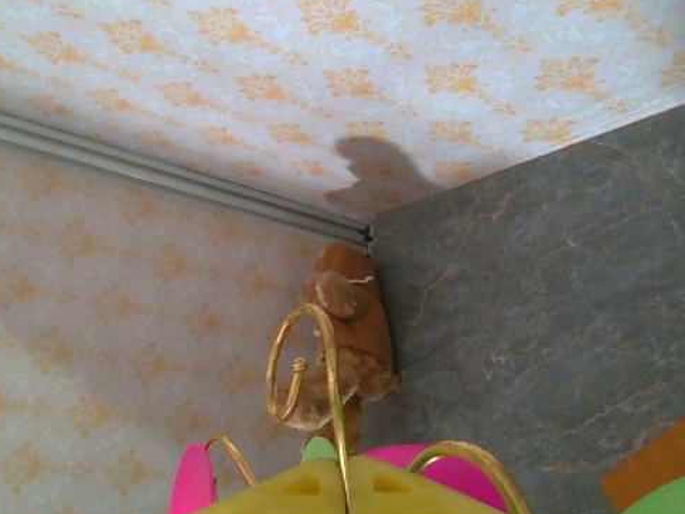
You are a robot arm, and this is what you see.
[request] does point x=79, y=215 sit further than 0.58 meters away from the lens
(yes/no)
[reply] yes
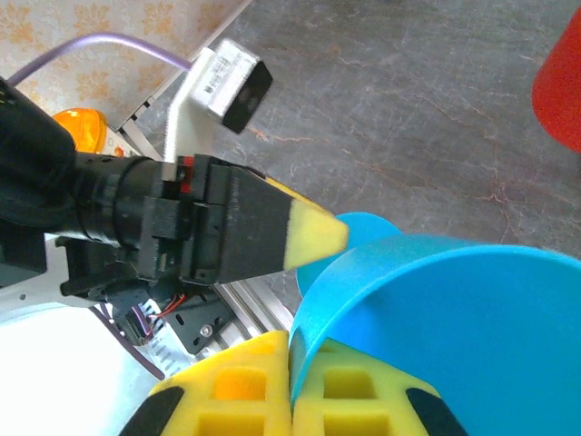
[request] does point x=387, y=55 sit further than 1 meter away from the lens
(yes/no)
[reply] no
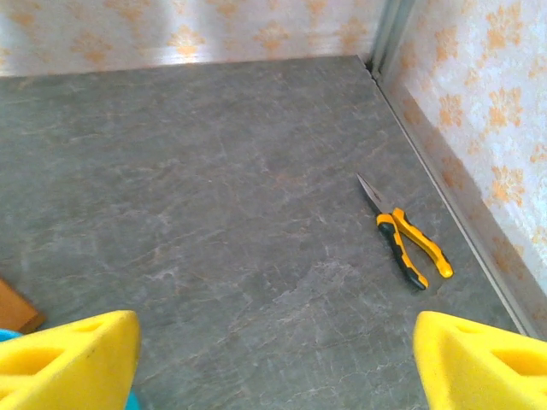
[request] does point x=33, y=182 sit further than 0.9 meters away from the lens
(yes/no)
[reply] no
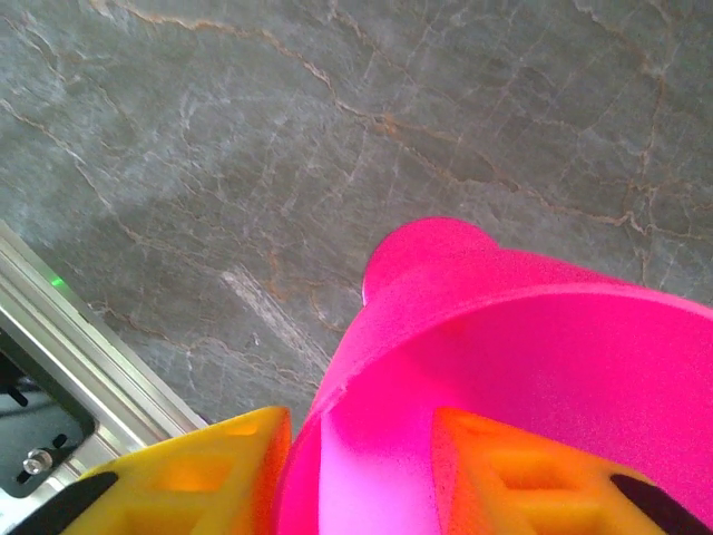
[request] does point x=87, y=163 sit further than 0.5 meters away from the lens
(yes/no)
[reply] no
